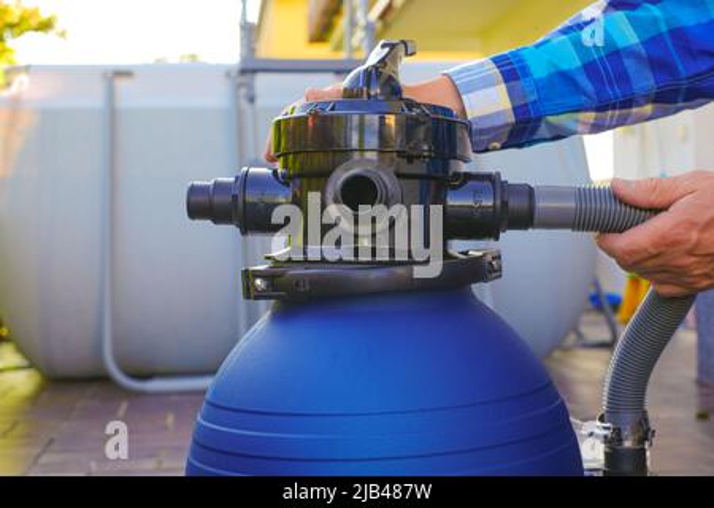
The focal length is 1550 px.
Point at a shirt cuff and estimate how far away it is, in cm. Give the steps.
Location: (484, 103)
Endpoints: (473, 62), (499, 148)
Size in the image = √((499 - 473)² + (148 - 62)²) = 90 px
Physical size ≈ 8.1 cm
Depth = focal length · physical size / size in the image = 1550 · 8.1 / 90 = 139.5 cm
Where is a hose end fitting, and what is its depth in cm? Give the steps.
Location: (627, 445)
Endpoints: (625, 475), (627, 418)
Size in the image = √((627 - 625)² + (475 - 418)²) = 57 px
Physical size ≈ 5.1 cm
Depth = focal length · physical size / size in the image = 1550 · 5.1 / 57 = 138.7 cm
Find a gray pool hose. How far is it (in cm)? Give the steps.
Location: (638, 330)
Endpoints: (591, 188), (644, 473)
Size in the image = √((644 - 591)² + (473 - 188)²) = 290 px
Physical size ≈ 25.8 cm
Depth = focal length · physical size / size in the image = 1550 · 25.8 / 290 = 137.9 cm
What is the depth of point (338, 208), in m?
1.151
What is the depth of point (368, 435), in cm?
111.1
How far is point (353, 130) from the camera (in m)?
1.150
